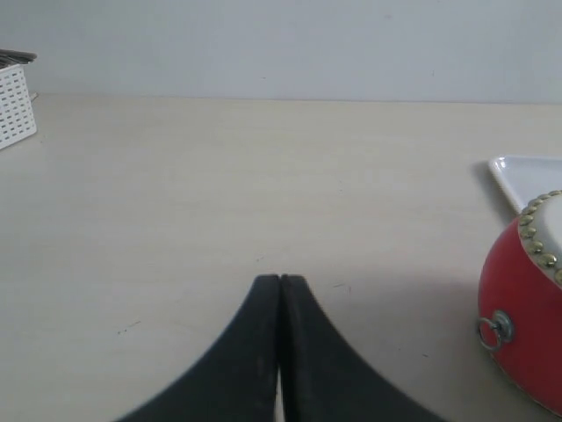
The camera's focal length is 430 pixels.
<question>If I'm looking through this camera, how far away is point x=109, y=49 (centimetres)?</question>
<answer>63.2cm.</answer>
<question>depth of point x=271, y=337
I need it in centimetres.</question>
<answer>8.5cm.</answer>
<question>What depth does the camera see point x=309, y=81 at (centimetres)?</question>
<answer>65.8cm.</answer>
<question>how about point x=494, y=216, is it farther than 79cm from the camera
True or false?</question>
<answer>False.</answer>
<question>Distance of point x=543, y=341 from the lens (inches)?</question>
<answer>9.5in.</answer>
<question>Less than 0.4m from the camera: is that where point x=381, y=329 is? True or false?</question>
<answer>True.</answer>
